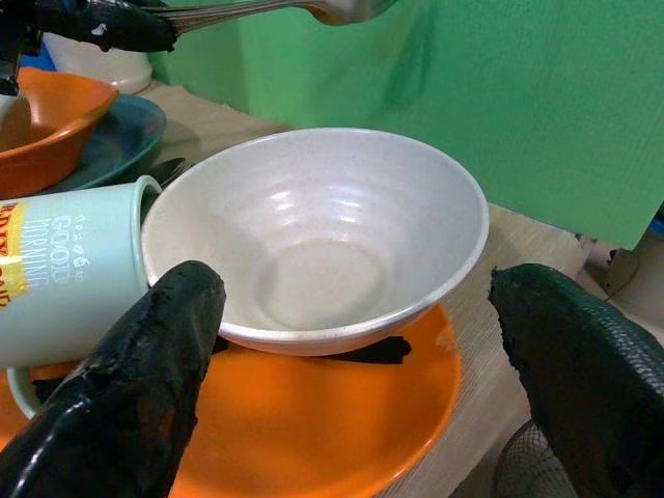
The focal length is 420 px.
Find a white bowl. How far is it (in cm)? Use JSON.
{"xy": [312, 244], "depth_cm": 23.5}
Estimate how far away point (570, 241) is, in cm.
27.5
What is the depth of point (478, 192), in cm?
18.7
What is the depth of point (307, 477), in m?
0.155
